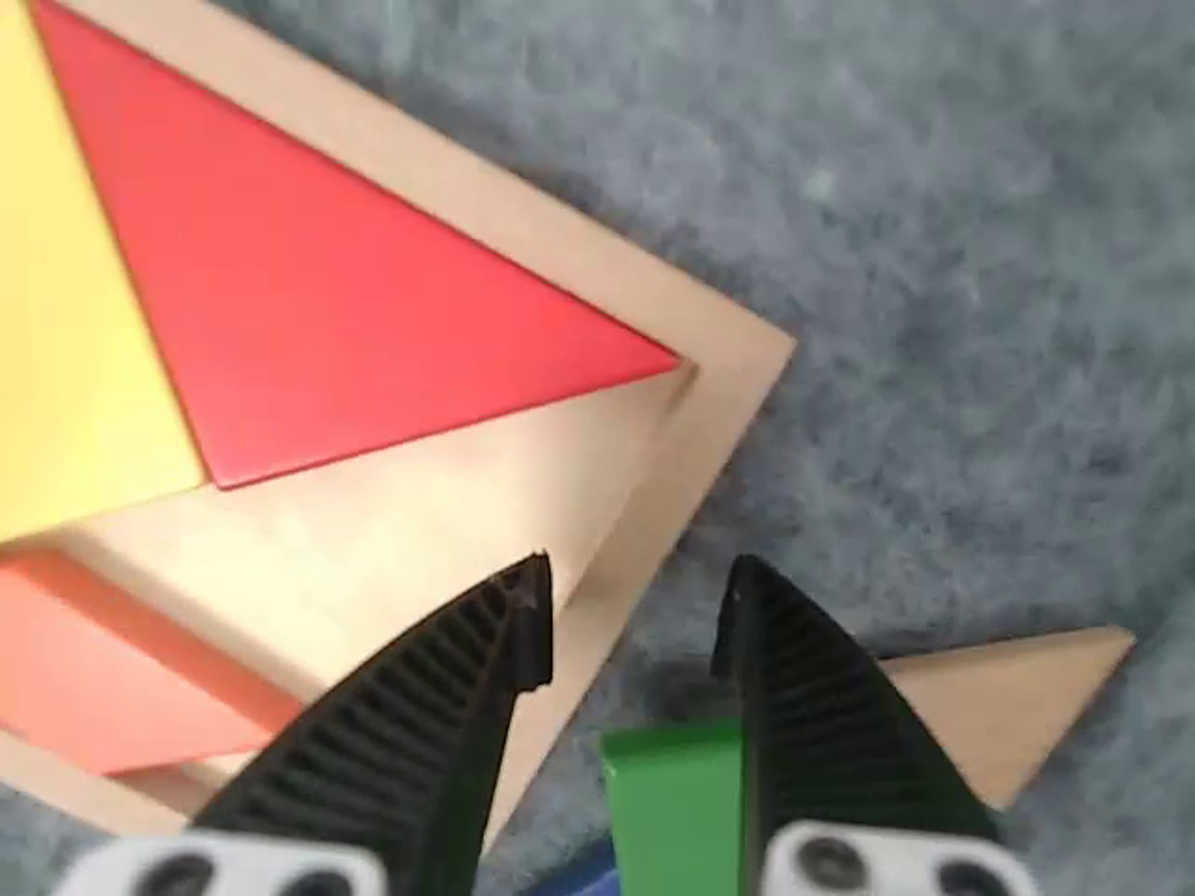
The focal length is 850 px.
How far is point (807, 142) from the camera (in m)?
0.120
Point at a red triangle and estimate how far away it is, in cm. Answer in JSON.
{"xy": [329, 325], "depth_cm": 12.2}
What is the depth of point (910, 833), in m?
0.078
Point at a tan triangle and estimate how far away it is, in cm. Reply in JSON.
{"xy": [998, 704], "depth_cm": 13.7}
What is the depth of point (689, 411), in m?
0.125
